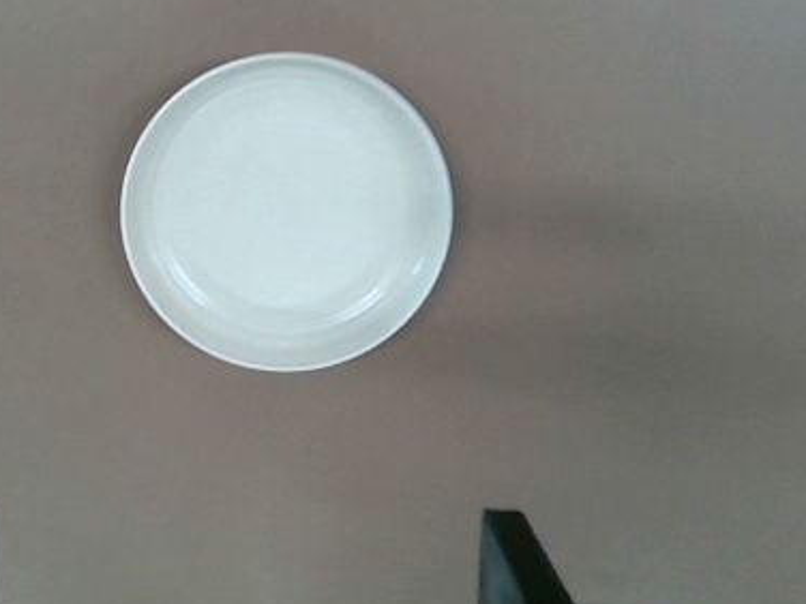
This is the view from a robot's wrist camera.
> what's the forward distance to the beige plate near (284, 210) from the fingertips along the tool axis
approximately 356 millimeters
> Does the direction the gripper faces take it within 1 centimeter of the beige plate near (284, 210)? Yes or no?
no
